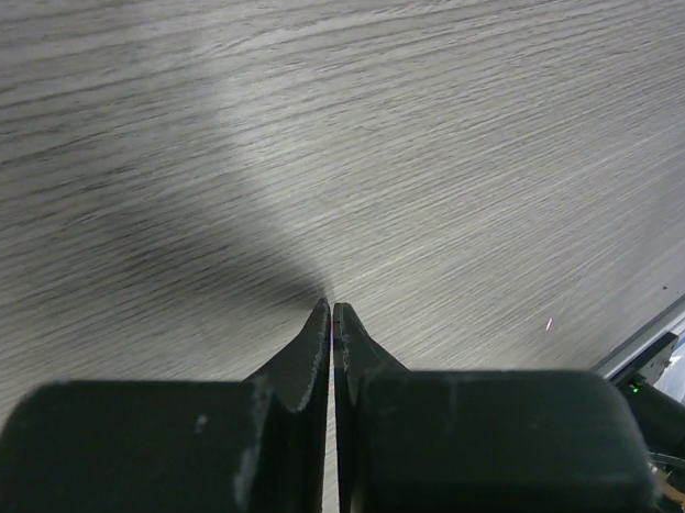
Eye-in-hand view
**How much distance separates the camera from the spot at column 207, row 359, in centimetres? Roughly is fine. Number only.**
14

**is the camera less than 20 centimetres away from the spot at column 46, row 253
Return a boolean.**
true

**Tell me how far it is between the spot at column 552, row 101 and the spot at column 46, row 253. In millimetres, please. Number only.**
185

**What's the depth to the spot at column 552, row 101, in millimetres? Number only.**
177

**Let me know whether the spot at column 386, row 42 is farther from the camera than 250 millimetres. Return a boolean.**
false

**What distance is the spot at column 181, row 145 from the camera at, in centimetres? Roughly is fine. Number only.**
10

